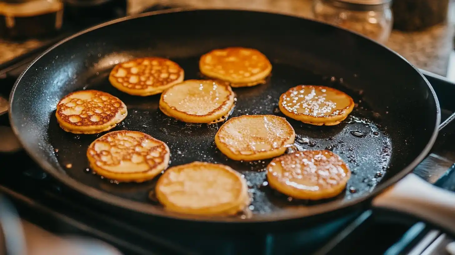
Which is closest to the camera between the point at (179, 218) and the point at (374, 92)?

The point at (179, 218)

Give me the direct distance from the point at (413, 124) to the mini pancake near (202, 189). [inches]

8.3 in

How far apart, point to point, are the point at (238, 140) and the pan rim near (196, 218) in inches?

5.7 in

Is the point at (413, 124) less than 10 in from the camera?

Nope

How far does the mini pancake near (202, 189) lie from the point of view of this shot in inches?

20.8 in

Let me check the distance from the point at (374, 92) to the point at (179, 218). [inches]

11.5 in

Are the camera and the pan rim separated by more than 30 in?

Nope

